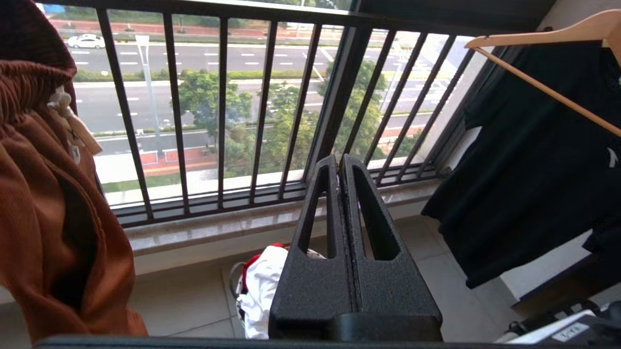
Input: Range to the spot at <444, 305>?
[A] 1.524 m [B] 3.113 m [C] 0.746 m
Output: A
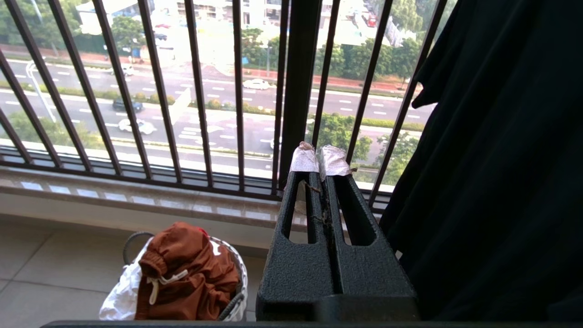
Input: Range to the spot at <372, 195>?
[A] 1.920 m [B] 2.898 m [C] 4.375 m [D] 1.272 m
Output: D
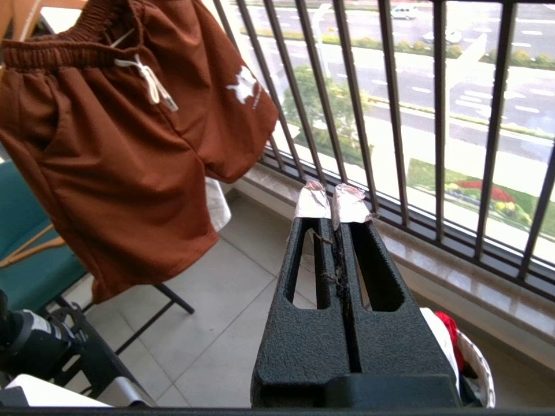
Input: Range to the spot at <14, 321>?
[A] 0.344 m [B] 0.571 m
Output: B
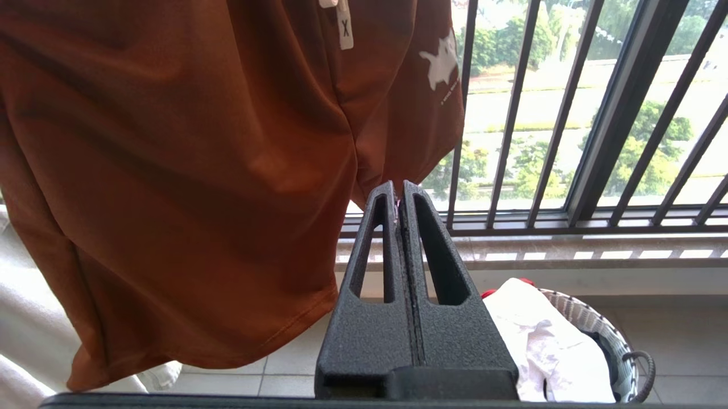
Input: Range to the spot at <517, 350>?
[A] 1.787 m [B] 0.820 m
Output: B
